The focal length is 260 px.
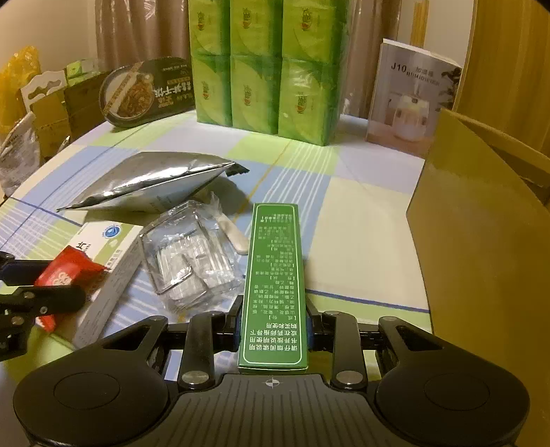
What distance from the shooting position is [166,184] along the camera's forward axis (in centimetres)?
21.6

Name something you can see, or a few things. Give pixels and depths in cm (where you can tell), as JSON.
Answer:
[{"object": "open brown cardboard box", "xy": [484, 248], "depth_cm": 12.0}, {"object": "white humidifier box", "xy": [410, 97], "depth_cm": 34.3}, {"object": "flat silver foil pouch", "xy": [146, 182], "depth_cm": 21.1}, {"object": "long green cardboard carton", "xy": [273, 277], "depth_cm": 12.0}, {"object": "crumpled clear plastic blister tray", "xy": [188, 256]}]

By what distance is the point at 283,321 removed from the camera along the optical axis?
0.336 feet

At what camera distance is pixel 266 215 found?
0.152m

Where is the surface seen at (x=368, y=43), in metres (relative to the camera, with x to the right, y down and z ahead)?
(0.439, -0.854, 0.975)

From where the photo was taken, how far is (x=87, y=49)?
1.163m

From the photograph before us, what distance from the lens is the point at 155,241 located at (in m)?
0.202

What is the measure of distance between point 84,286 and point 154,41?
159.3cm

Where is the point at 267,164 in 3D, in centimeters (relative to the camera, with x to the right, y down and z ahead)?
(-0.9, -7.6, 33.5)

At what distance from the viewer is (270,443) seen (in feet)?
0.121

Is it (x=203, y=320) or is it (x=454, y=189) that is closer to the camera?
(x=203, y=320)

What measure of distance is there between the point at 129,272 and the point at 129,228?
0.041 m

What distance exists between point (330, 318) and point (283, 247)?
0.048 meters

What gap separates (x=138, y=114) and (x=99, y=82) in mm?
846

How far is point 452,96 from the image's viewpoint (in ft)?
1.017

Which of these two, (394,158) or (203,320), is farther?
(394,158)

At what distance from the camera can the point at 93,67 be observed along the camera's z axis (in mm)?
926

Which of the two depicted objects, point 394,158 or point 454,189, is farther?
point 394,158
